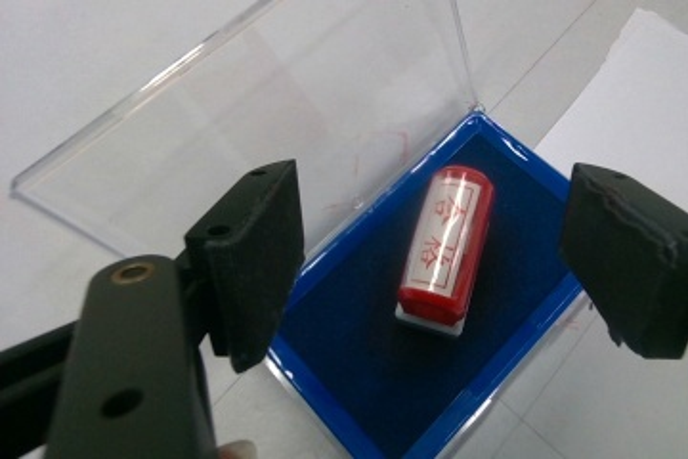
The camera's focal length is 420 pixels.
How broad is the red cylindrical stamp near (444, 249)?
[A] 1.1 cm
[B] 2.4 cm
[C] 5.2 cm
[B]
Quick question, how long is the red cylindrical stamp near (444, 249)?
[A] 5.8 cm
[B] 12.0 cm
[A]
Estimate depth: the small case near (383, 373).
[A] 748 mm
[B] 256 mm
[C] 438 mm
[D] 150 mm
[D]
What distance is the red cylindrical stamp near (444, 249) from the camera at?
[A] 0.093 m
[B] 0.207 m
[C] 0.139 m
[C]
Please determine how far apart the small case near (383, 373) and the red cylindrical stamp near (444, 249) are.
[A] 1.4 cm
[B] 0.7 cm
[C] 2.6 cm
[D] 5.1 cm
[D]
